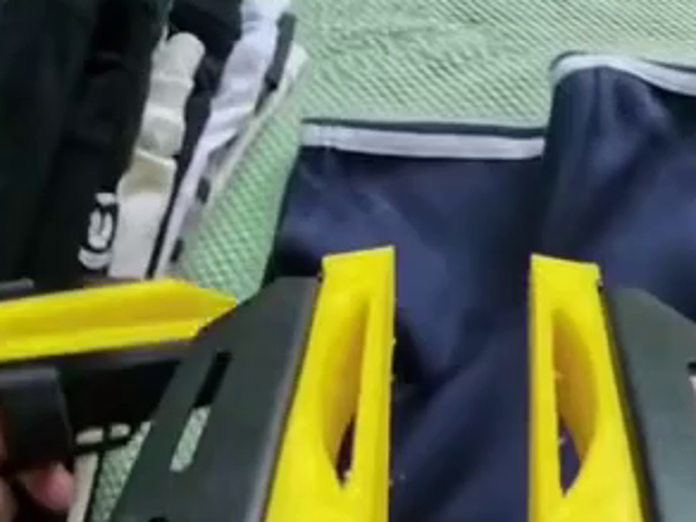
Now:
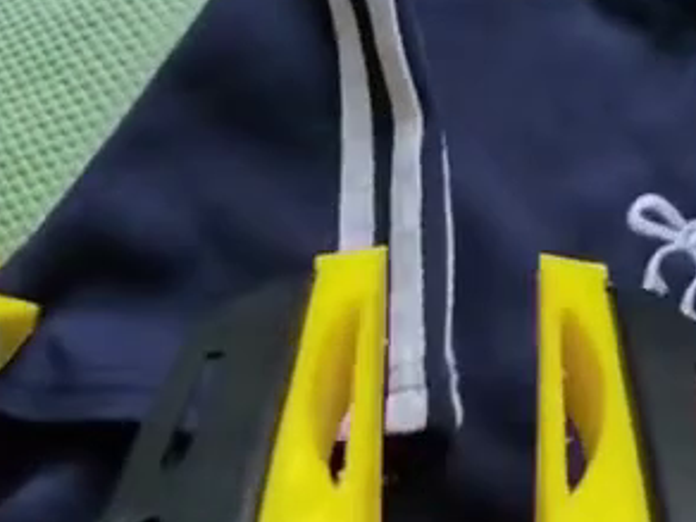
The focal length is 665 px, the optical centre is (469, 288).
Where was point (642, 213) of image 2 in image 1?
out of view
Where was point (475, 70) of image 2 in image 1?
out of view
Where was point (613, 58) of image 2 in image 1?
out of view
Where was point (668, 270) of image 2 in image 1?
out of view
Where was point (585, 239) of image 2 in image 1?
out of view
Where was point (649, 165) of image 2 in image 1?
out of view
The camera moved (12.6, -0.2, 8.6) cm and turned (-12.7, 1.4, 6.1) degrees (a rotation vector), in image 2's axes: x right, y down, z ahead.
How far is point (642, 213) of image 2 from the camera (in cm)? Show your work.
Match in image 1: out of view, so can't triangulate
Depth by eye ~ 22.3 cm
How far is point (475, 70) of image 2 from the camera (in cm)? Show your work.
Match in image 1: out of view, so can't triangulate
Depth by eye ~ 24.5 cm
